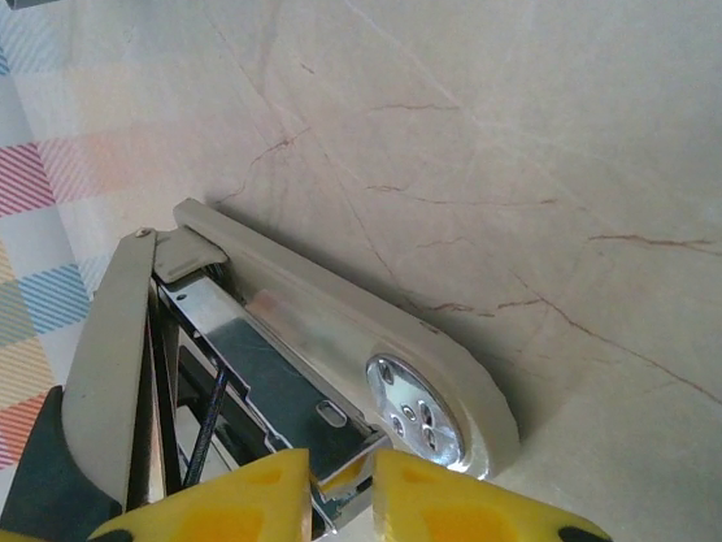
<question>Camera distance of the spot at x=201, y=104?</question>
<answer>It's 17.7cm away.</answer>
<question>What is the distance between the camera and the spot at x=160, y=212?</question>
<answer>Around 26.1cm.</answer>
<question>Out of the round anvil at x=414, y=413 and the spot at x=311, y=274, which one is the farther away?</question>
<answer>The spot at x=311, y=274, it's more distant.</answer>
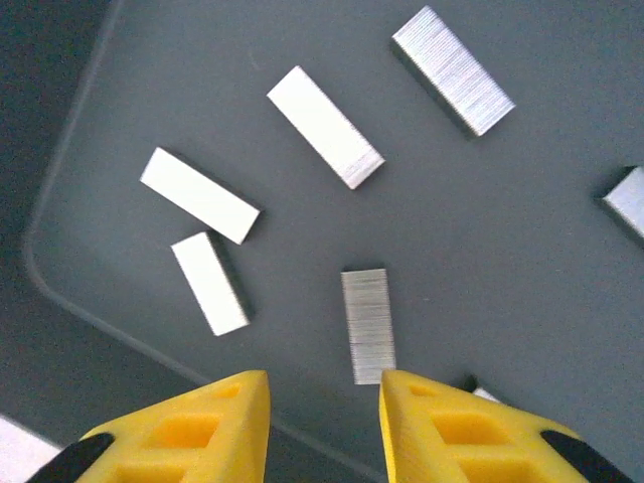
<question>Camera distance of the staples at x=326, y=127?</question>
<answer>It's 11.0cm away.</answer>
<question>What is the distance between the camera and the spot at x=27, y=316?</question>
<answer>Around 12.6cm.</answer>
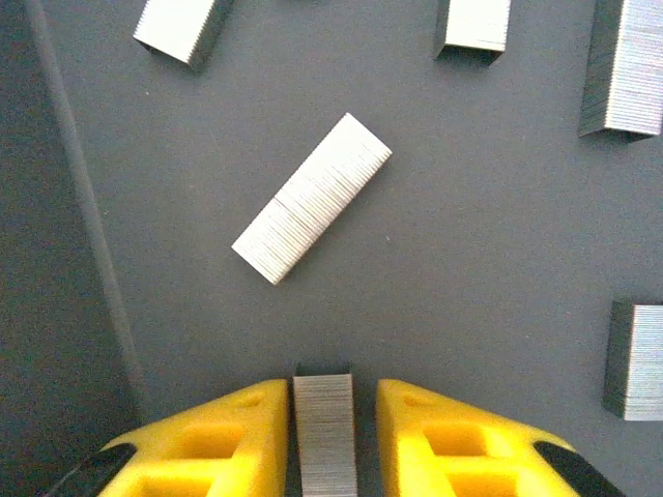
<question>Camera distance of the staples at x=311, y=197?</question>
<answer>It's 8.2cm away.</answer>
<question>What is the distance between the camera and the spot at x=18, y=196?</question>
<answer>Around 7.4cm.</answer>
